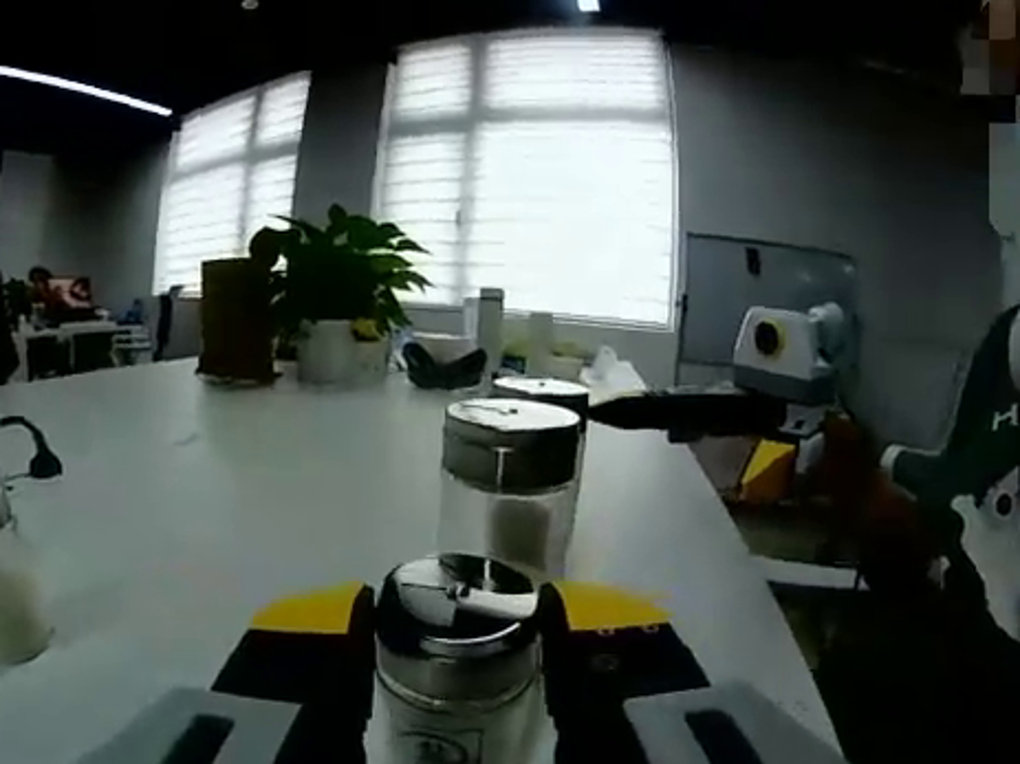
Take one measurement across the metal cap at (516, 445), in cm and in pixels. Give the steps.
Real span ≈ 5.0 cm
Endpoints: (443, 445), (578, 445)
Apparent span = 578 - 443 = 135 px
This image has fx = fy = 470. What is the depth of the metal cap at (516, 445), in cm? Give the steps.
Depth = focal length * real span / apparent span = 470 * 5.0 / 135 = 17.4 cm
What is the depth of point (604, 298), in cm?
226.1
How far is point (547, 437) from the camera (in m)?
0.16
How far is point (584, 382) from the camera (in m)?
1.19
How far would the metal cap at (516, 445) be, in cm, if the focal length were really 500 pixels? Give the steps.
Depth = focal length * real span / apparent span = 500 * 5.0 / 135 = 18.5 cm
